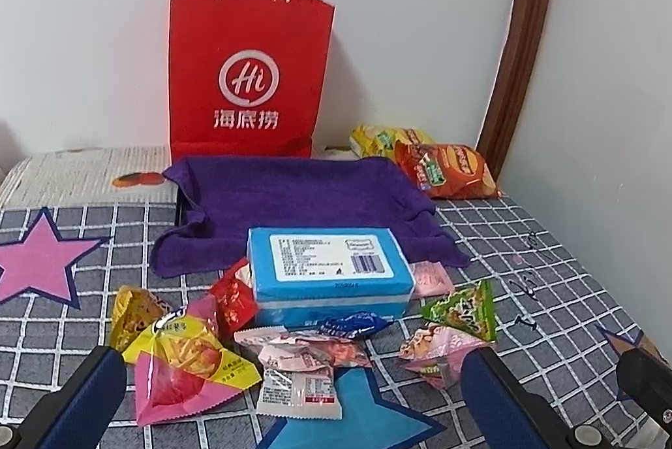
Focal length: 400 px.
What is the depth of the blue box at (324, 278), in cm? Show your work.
True size ≈ 15.4 cm
Endpoints: (252, 278), (412, 278)
Size in pixels = 412 - 252 = 160 px
Depth = focal length × true size / size in pixels = 400 × 15.4 / 160 = 38.5 cm
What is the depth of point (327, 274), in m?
0.366
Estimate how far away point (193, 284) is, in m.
0.411
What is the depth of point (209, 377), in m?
0.294
